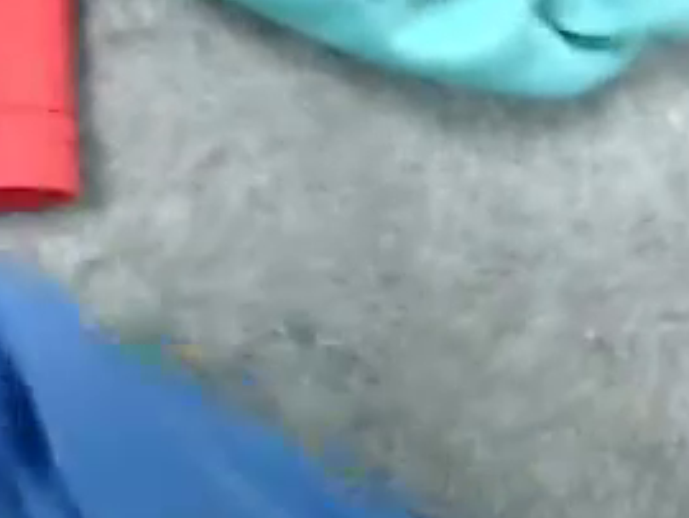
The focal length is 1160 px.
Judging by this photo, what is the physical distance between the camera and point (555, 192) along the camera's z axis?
10.59 inches

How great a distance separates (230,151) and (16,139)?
0.157ft

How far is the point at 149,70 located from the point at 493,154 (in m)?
0.08

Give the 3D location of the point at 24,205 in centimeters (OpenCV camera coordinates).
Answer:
(-6.5, -1.1, 23.2)

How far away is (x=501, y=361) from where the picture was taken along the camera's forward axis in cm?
26.5

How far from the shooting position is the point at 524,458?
26.5cm

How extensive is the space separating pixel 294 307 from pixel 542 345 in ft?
0.19

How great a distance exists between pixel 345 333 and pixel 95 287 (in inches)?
2.18

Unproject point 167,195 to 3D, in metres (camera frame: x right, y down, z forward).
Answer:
(-0.038, -0.014, 0.244)

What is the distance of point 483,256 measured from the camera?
0.866 ft

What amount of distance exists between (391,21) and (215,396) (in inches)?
3.36

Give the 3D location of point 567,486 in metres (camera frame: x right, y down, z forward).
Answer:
(0.051, 0.052, 0.268)

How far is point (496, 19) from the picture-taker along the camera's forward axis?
23.8cm

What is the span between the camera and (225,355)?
0.25 m

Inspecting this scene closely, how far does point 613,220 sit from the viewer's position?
0.27 meters

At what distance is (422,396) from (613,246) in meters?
0.06

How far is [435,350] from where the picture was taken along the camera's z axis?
0.854ft

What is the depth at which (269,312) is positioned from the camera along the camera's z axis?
0.817ft
